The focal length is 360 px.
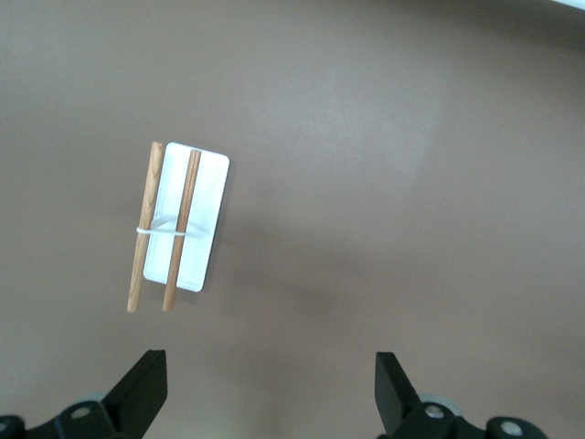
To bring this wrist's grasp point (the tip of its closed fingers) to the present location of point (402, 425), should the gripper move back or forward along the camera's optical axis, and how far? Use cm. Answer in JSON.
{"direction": "back", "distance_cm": 6.4}

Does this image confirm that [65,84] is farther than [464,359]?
No

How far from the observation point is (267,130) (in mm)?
578

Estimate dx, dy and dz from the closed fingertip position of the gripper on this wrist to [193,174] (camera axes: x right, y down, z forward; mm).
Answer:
(-130, -130, 324)

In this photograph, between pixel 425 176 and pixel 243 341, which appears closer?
pixel 425 176

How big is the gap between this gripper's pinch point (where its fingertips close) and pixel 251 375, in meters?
0.536

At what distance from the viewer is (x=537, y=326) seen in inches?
24.12

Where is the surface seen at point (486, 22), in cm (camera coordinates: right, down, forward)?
(29.4, -30.8, 53.9)

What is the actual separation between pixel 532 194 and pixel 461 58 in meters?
0.249

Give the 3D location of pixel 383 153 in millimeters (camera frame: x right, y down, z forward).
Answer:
(143, -114, 576)

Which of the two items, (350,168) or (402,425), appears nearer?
(402,425)

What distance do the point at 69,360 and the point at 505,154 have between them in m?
0.854

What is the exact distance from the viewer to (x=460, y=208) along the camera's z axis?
58.6 centimetres

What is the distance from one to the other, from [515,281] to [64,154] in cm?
79.8

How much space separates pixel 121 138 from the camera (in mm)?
588

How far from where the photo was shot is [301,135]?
57.7 cm

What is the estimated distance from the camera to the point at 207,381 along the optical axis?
0.655m

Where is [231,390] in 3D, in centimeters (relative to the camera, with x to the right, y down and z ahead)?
(-11.8, 31.2, 65.6)

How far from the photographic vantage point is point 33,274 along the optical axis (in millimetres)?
633

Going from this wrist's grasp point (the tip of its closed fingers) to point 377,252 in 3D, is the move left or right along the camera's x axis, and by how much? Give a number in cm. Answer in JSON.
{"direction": "right", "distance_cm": 15.1}

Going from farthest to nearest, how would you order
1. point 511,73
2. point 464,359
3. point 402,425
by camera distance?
1. point 464,359
2. point 511,73
3. point 402,425

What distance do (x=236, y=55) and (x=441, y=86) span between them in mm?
330

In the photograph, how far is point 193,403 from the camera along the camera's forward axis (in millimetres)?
663

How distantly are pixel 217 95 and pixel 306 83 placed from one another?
146mm

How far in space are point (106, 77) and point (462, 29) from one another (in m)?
0.571

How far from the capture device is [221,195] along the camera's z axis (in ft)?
1.951

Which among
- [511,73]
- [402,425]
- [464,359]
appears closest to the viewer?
[402,425]
